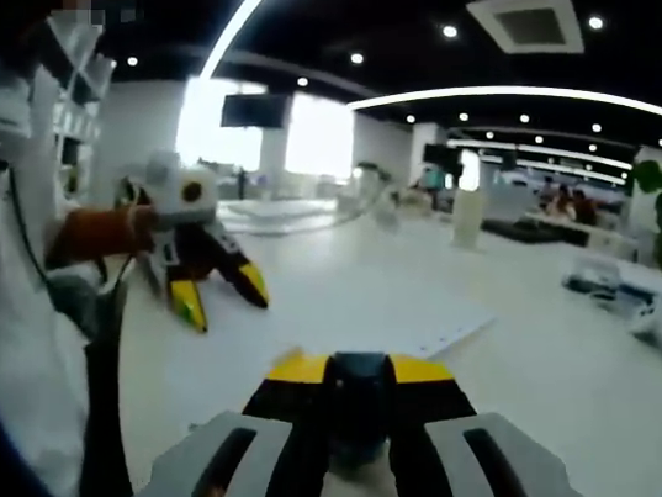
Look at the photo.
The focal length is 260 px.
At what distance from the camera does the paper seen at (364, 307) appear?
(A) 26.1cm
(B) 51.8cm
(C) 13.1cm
A
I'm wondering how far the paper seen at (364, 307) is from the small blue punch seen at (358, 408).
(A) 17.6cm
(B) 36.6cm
A
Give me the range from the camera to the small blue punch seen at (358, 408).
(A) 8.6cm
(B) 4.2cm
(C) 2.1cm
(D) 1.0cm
A
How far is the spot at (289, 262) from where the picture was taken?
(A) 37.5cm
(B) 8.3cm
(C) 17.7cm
A
